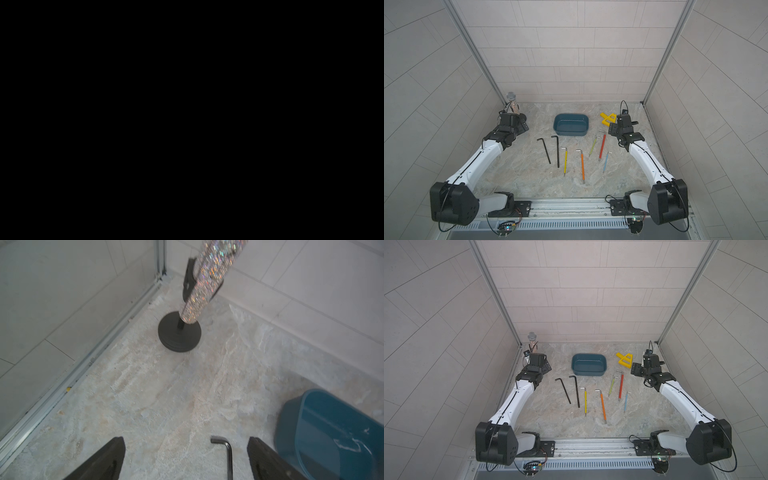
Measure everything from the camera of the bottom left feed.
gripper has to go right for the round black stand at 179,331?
No
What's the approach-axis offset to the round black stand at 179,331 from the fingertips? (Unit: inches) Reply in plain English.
Looking down the gripper's axis, the fingertips are behind the round black stand at 179,331 by 10.5in.
